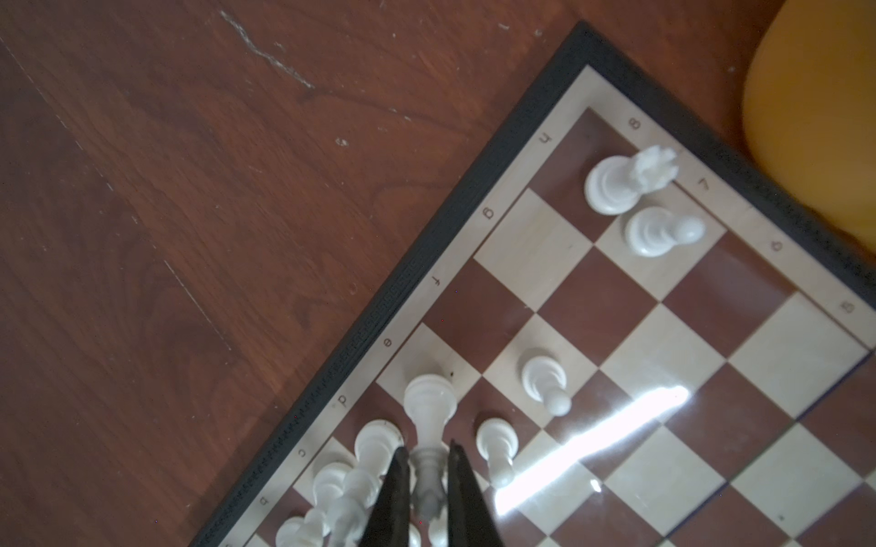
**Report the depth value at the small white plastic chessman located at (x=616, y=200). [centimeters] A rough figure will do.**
about 11 centimeters

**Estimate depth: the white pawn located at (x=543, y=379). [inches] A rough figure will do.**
about 4 inches

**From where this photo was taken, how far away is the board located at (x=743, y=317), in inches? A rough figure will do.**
about 4 inches

